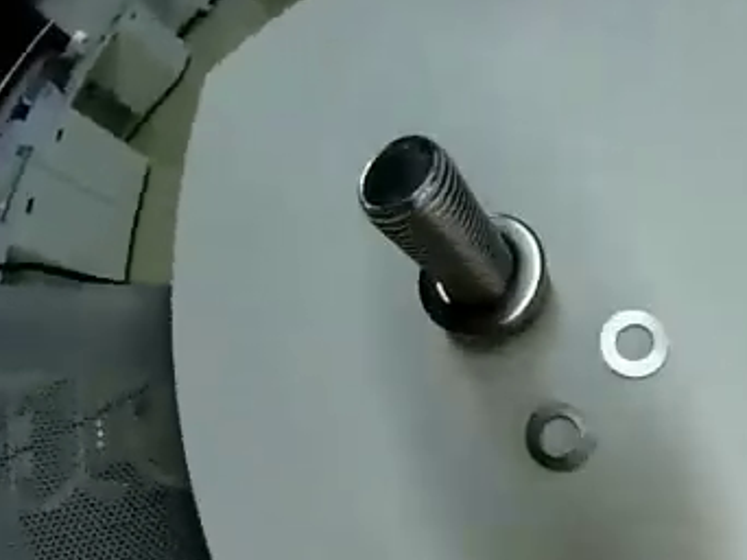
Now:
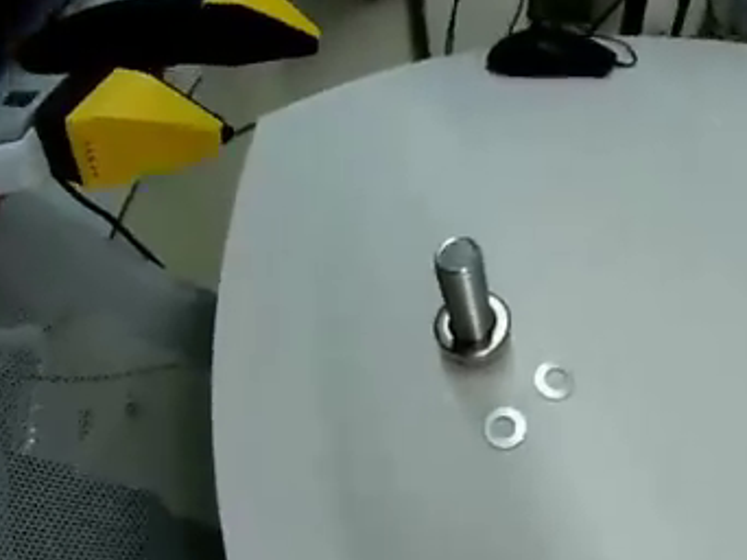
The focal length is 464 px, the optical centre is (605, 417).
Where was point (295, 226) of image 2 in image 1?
[246, 181]
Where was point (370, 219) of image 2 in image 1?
[332, 144]
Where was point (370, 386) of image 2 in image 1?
[355, 388]
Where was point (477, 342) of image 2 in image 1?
[495, 301]
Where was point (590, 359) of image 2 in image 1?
[687, 300]
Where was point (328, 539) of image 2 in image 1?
out of view
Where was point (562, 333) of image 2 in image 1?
[635, 260]
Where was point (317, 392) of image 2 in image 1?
[292, 408]
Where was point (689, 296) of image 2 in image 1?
out of view
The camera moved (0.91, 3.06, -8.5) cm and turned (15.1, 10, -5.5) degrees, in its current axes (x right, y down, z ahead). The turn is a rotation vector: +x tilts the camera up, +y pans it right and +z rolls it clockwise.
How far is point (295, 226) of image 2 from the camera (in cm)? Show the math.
Same point in image 1: (246, 181)
Lens distortion: too large to triangulate
Estimated depth ≈ 23.5 cm
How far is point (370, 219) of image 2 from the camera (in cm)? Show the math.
Same point in image 1: (332, 144)
Lens distortion: too large to triangulate
Estimated depth ≈ 24.1 cm
